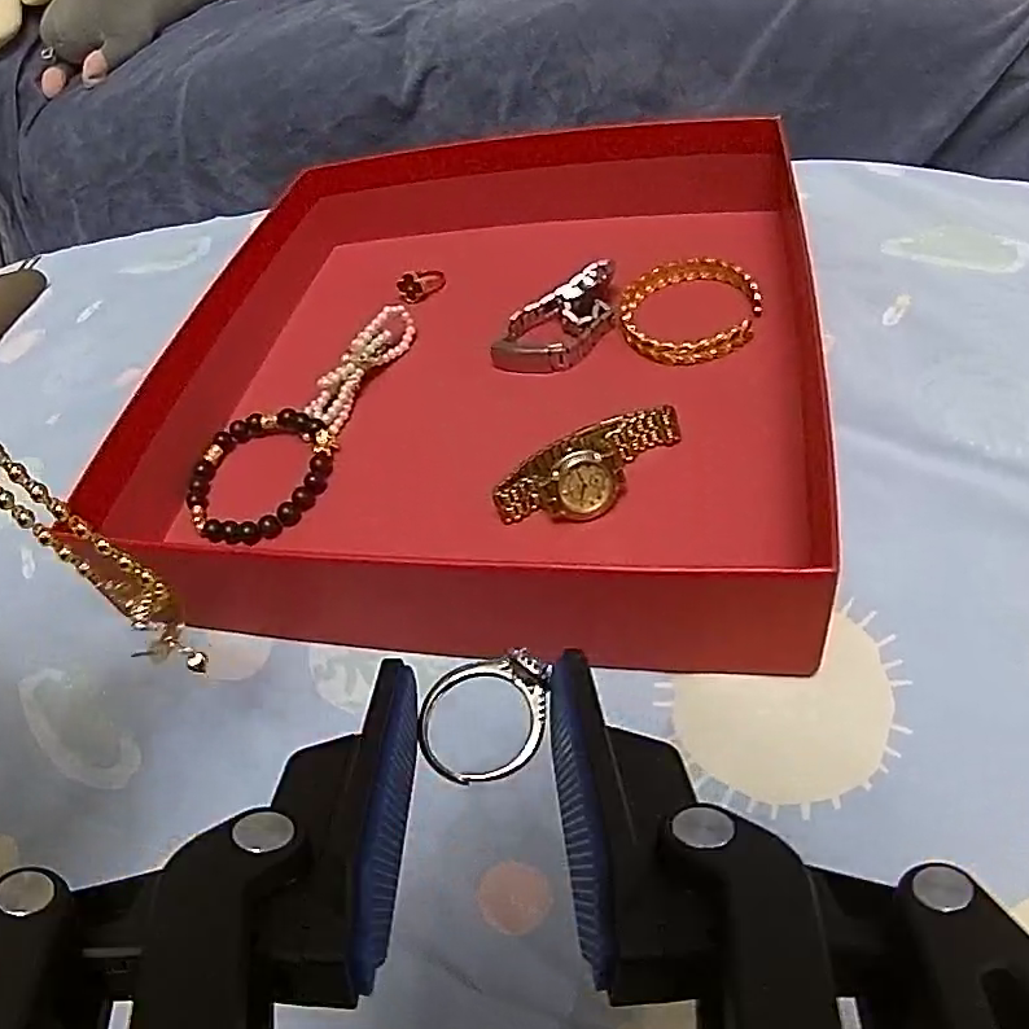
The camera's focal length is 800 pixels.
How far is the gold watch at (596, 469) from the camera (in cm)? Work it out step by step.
Actual span: about 6.7 cm
Opposite edges: (499, 515), (678, 431)
Span in the image = sqrt((678 - 499)^2 + (515 - 431)^2) = 198 px
Distance = focal length * actual span / span in the image = 800 * 6.7 / 198 = 27.1 cm
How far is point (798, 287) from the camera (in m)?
0.269
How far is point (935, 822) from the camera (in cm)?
16.0
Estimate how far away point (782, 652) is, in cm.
19.1
